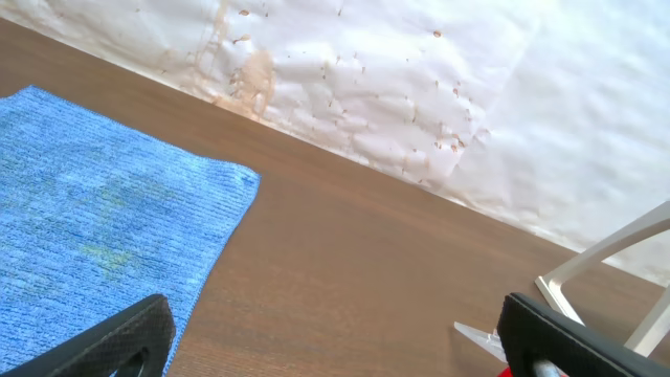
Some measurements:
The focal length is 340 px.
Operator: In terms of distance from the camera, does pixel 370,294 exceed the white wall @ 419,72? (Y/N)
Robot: N
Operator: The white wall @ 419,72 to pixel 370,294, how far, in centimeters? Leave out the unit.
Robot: 37.6
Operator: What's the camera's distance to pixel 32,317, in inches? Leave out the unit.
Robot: 8.3
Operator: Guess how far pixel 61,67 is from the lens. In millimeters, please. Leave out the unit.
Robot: 482
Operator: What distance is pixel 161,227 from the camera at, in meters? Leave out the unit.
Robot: 0.311
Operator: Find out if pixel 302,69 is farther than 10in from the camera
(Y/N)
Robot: Y
